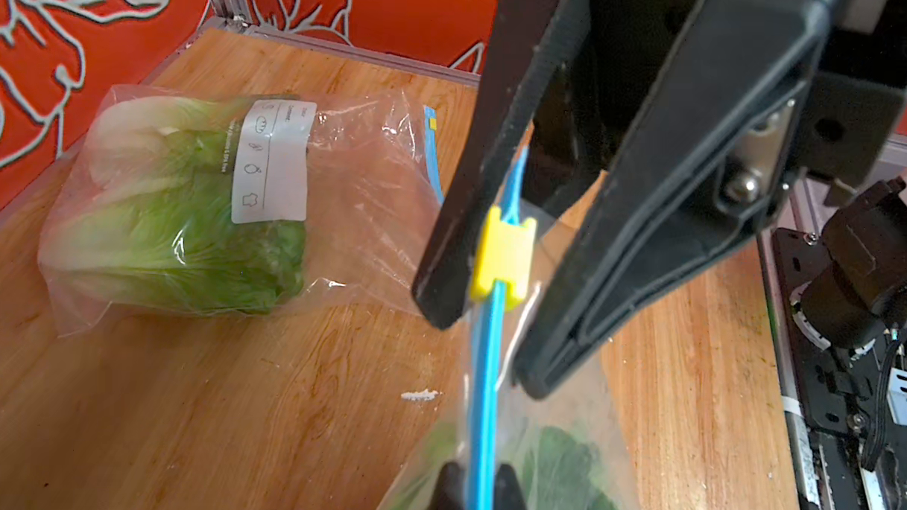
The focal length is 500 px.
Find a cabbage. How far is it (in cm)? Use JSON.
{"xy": [153, 246], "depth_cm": 35.8}
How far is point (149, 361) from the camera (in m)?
0.393
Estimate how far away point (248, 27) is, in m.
0.712
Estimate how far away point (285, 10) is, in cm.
73.8
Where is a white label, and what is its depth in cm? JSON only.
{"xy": [272, 187], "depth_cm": 38.3}
